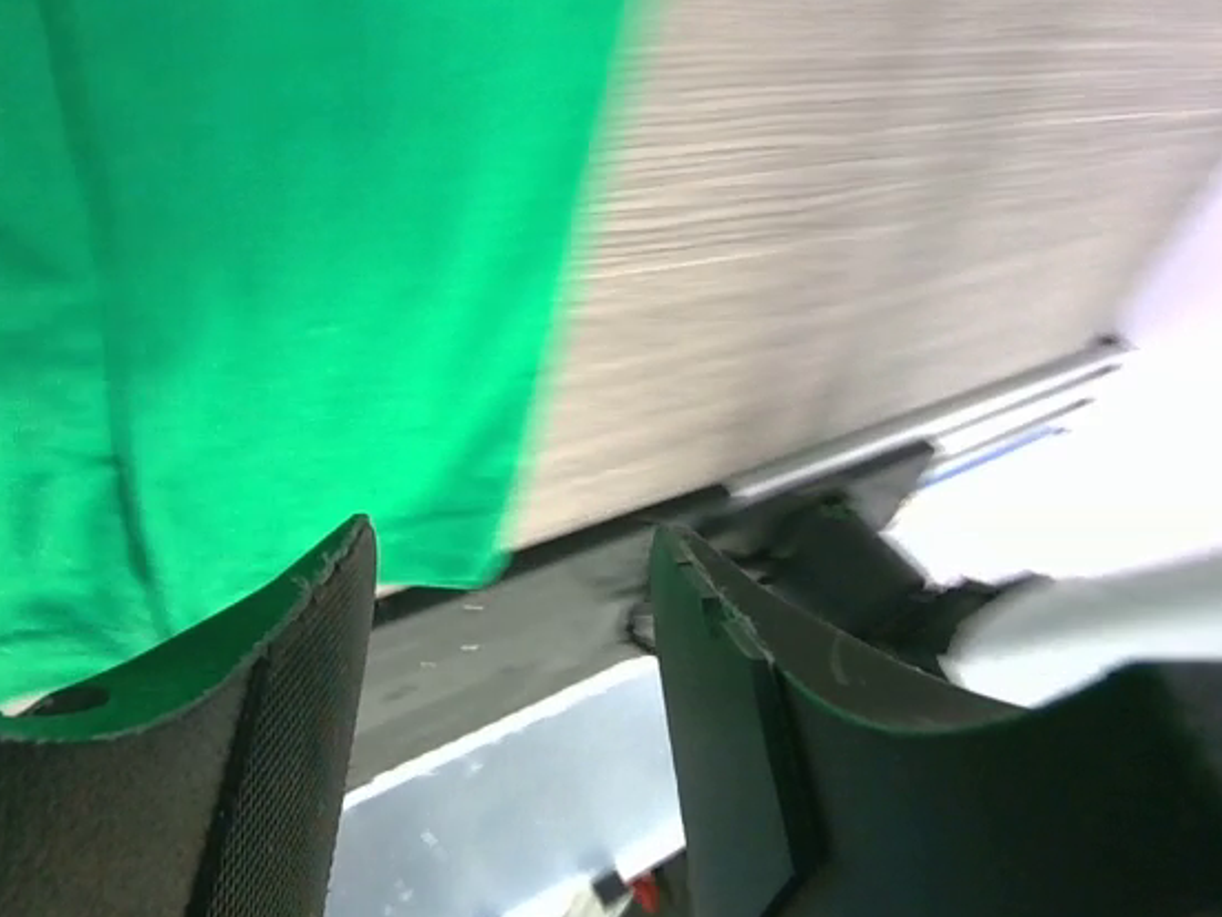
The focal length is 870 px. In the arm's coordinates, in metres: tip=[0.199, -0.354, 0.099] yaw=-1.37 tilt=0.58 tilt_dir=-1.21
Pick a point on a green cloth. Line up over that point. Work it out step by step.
Green cloth: pixel (209, 176)
Going straight down, the gripper lands at: (315, 283)
Error right in the picture ≈ -0.017 m
Error up in the picture ≈ 0.033 m
Picture right, in the arm's axes = (cos(yaw), sin(yaw)) = (cos(-1.37), sin(-1.37)) = (0.199, -0.980)
Picture up, in the arm's axes = (-sin(yaw), cos(yaw)) = (0.980, 0.199)
Move = error right * picture right + error up * picture up = -0.017 * (0.199, -0.980) + 0.033 * (0.980, 0.199) = (0.029, 0.023) m
Goal = tip + move = (0.199, -0.354) + (0.029, 0.023) = (0.228, -0.331) m
Distance to move = sqrt(0.029^2 + 0.023^2) = 0.037 m
Lined up to begin with (within 0.02 m)? 0.037 >= 0.02, so no
